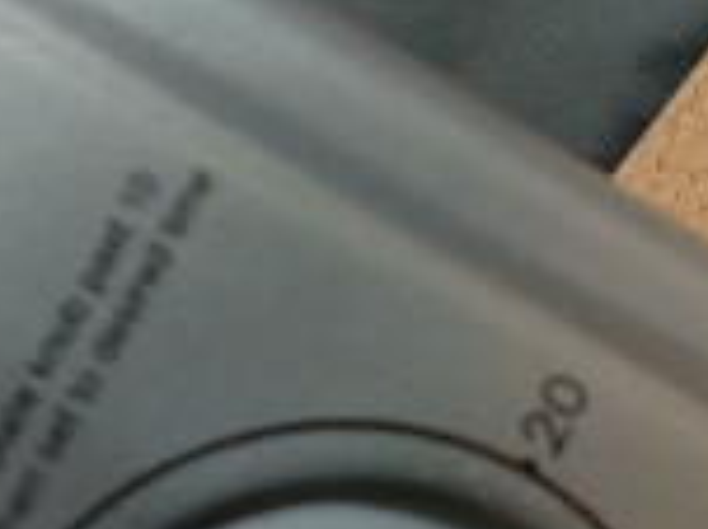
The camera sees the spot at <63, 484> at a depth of 7 cm.
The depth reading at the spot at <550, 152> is 8 cm.
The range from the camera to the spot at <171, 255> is 7 cm.
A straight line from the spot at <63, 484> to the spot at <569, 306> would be 3 cm long.
